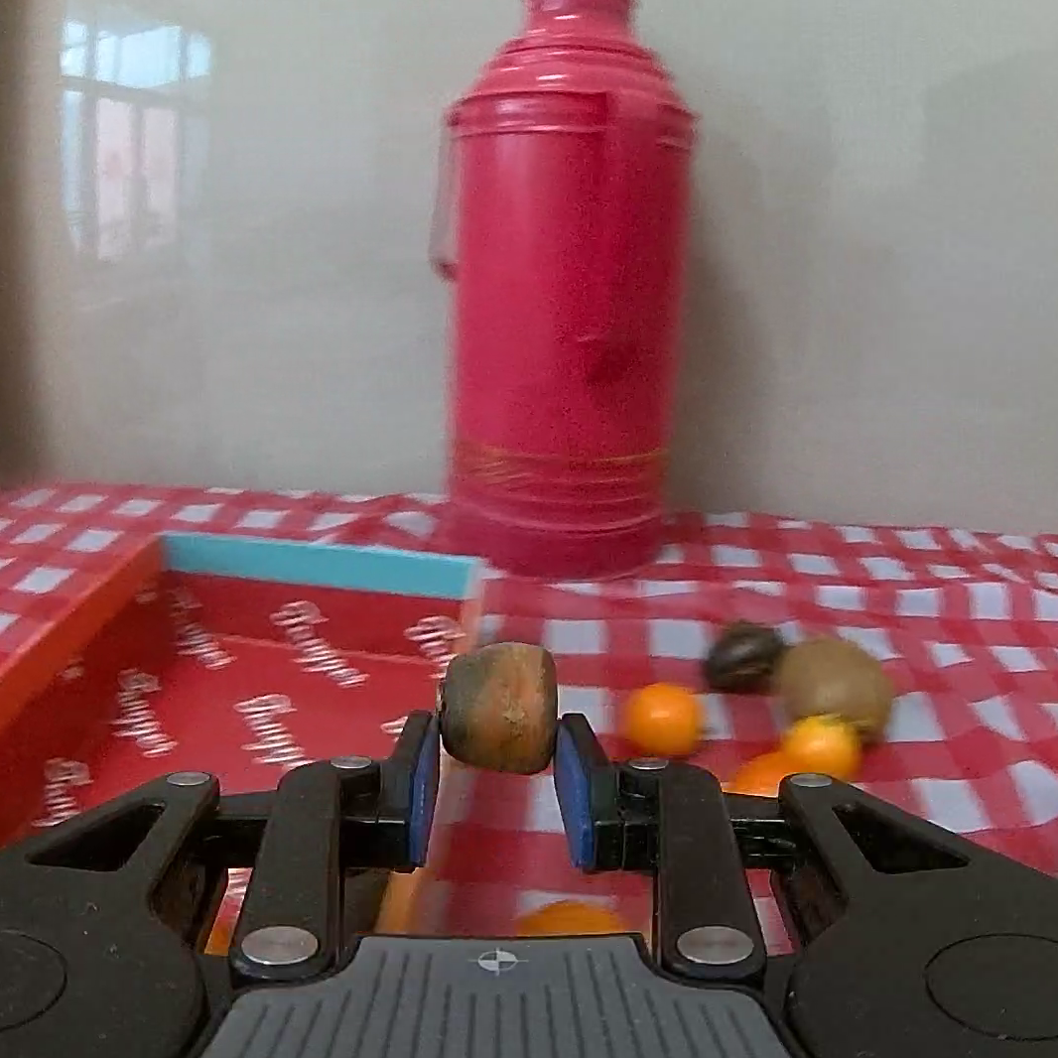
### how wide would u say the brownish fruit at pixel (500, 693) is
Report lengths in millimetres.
22

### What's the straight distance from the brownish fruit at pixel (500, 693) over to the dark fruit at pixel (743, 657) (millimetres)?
229

